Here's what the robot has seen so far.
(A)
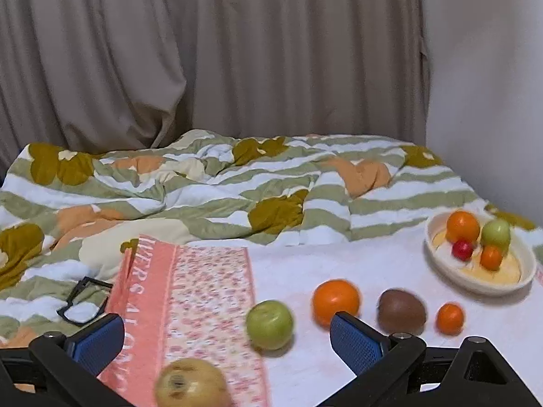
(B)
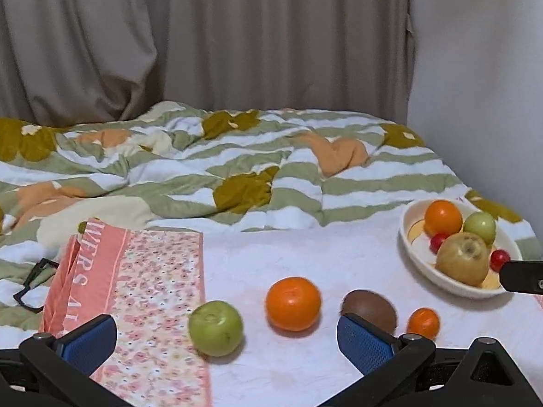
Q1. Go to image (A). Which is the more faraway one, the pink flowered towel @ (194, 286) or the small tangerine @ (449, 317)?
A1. pink flowered towel

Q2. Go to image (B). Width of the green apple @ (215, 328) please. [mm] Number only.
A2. 52

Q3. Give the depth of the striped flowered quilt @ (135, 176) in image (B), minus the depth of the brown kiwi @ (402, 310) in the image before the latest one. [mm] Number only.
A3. 612

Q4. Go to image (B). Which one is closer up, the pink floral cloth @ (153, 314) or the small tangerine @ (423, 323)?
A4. small tangerine

